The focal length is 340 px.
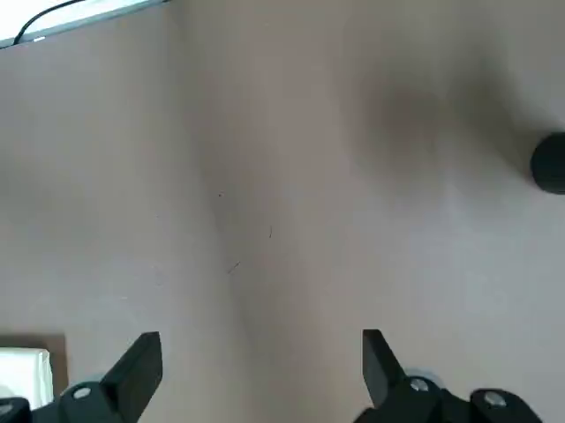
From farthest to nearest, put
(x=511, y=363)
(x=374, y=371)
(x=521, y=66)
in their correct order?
(x=511, y=363) > (x=521, y=66) > (x=374, y=371)

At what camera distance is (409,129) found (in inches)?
20.60

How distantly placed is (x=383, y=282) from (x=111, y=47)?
1.839 ft

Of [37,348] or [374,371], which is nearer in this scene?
[374,371]

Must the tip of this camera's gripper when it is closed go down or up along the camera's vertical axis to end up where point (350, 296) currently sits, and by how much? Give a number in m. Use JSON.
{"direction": "down", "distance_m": 0.079}

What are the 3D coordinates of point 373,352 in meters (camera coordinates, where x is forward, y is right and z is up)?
(0.119, 0.032, -0.049)

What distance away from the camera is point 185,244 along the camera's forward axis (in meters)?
0.544

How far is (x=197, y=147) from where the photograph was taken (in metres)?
0.532

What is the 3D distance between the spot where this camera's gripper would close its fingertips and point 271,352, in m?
0.436

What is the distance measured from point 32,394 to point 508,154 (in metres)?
0.853

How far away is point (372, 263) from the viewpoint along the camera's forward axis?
541mm

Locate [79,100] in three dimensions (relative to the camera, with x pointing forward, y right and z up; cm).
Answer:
(52.9, -31.8, 17.7)

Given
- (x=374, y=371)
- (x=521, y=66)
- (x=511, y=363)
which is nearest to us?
(x=374, y=371)

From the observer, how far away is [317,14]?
20.17 inches

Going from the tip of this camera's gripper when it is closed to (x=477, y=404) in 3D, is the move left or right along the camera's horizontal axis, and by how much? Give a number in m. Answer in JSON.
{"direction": "right", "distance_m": 0.060}

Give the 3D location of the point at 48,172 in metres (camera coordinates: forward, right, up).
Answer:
(0.539, -0.374, 0.065)

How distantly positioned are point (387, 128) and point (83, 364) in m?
0.625

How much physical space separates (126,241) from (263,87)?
32.5 cm

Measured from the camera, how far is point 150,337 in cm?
13.0

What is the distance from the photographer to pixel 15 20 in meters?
0.521

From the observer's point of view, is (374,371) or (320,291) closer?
(374,371)

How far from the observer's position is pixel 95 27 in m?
0.520

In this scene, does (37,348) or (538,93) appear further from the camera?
(37,348)

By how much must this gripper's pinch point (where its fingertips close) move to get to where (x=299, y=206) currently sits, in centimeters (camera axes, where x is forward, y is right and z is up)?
(38.0, 3.4, 6.5)

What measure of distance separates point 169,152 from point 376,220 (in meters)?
0.340

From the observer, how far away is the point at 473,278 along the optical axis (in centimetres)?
53.9

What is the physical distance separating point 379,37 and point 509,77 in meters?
0.208
